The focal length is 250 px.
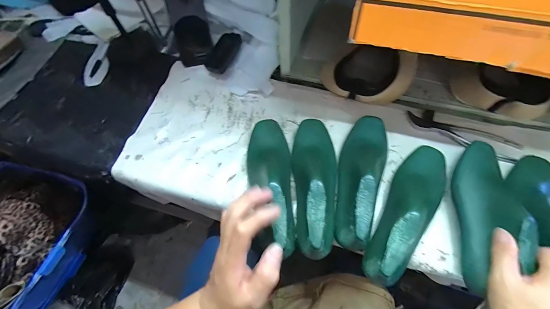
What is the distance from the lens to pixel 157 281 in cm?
106.2

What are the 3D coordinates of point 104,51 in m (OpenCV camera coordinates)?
(-0.410, -0.248, 0.612)

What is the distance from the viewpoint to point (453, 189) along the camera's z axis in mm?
405

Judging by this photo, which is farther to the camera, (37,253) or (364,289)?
(37,253)

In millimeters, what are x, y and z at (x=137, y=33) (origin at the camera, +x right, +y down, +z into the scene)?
(-336, -295, 620)

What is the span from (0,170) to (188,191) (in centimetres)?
93.4

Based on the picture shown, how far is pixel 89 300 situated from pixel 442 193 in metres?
1.185

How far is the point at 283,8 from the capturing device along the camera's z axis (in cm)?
42.5

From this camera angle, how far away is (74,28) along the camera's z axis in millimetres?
646

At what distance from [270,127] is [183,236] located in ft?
2.804

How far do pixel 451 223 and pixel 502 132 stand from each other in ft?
0.703

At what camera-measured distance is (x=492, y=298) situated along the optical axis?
294 mm

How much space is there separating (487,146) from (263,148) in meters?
0.371

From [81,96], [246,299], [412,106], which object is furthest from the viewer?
[81,96]

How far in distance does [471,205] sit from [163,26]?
2.427ft

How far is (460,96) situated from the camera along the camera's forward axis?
49.4 cm

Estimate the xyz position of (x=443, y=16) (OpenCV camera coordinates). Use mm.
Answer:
(220, -181, 332)

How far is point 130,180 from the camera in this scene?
0.462 meters

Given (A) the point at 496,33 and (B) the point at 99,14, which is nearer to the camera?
(A) the point at 496,33

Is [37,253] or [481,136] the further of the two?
[37,253]

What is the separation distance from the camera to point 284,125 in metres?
0.505

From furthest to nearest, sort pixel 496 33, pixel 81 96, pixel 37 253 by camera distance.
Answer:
pixel 37 253 > pixel 81 96 > pixel 496 33

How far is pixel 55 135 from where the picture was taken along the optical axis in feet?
1.754
